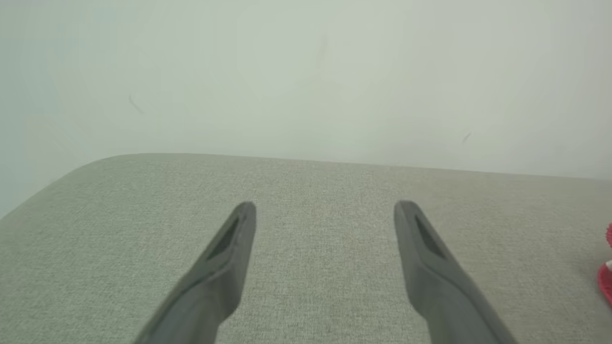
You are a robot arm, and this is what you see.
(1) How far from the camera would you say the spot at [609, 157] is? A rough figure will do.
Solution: About 62 cm.
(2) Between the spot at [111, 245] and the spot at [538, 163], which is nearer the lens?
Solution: Going with the spot at [111, 245].
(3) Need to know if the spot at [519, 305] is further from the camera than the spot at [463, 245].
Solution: No.
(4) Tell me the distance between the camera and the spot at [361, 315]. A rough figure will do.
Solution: It's roughly 23 cm from the lens.
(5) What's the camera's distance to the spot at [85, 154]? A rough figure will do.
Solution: Close to 66 cm.
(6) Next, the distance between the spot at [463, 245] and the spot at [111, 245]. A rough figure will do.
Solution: Around 31 cm.
